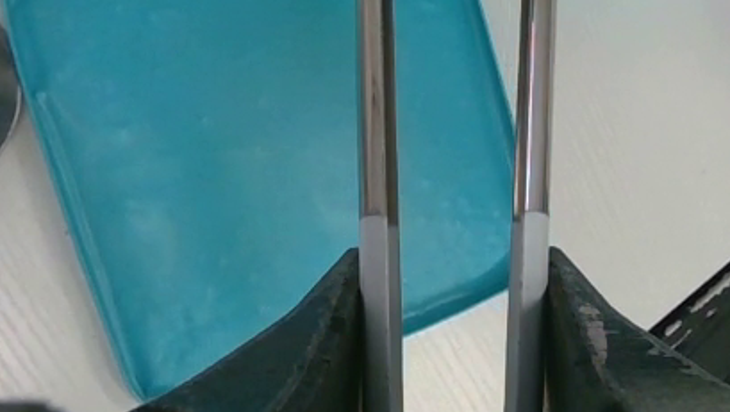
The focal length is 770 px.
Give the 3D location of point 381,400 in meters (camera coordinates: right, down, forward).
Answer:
(0.003, 0.030, 0.122)

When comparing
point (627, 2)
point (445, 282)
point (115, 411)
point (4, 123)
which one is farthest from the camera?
point (627, 2)

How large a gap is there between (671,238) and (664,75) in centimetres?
8.5

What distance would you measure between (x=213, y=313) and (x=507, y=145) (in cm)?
14.9

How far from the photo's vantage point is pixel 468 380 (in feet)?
1.167

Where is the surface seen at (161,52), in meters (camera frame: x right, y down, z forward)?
(-0.078, -0.060, 0.309)

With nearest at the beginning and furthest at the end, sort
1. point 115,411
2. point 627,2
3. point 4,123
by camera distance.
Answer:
point 4,123 < point 115,411 < point 627,2

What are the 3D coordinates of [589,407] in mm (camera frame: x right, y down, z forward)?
(25, 23, 86)

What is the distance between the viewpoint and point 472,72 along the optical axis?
13.75 inches

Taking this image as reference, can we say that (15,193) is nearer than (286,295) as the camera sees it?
Yes

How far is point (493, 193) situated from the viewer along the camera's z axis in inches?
13.94

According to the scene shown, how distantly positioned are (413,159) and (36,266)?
0.501 feet

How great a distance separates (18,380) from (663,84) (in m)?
0.318

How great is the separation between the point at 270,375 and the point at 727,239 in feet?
1.227

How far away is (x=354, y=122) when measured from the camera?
33.3 cm

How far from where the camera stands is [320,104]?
0.328 meters

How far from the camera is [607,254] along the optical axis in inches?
14.83

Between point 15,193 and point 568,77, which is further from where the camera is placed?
point 568,77

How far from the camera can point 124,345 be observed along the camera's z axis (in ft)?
1.010

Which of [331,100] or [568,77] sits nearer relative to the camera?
[331,100]

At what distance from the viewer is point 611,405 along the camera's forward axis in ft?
0.246

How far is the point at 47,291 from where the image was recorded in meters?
0.302

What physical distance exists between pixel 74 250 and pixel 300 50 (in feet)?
0.382
